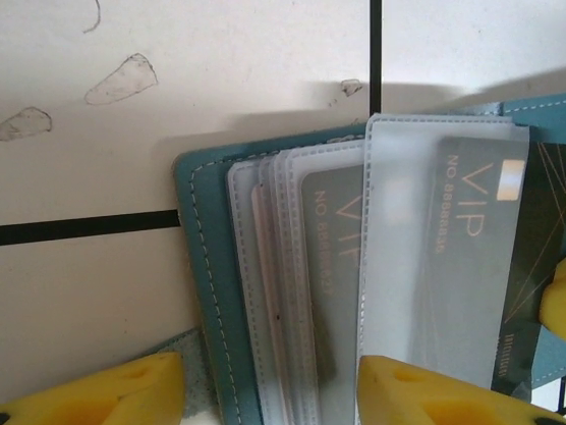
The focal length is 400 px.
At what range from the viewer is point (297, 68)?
100mm

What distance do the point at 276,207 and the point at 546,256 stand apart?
0.091 metres

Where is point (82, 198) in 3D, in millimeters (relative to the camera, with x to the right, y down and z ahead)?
(-41, -3, 81)

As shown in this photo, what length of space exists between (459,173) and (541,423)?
59mm

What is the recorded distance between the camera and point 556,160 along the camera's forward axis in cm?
12.4

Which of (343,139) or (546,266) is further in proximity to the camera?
(546,266)

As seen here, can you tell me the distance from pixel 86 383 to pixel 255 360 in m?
0.038

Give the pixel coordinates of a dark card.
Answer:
(542, 245)

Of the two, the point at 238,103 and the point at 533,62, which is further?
the point at 533,62

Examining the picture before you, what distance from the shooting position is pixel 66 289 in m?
0.082

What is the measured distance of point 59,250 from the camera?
3.16 inches

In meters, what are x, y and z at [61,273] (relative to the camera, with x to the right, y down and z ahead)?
(-0.046, 0.013, 0.081)

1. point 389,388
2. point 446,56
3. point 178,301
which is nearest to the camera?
point 389,388

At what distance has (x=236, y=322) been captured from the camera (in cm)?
9.4

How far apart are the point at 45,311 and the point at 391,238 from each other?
0.258 ft

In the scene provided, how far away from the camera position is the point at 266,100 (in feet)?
0.320

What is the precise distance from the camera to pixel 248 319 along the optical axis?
9.3 centimetres

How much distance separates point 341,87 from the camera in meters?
0.107
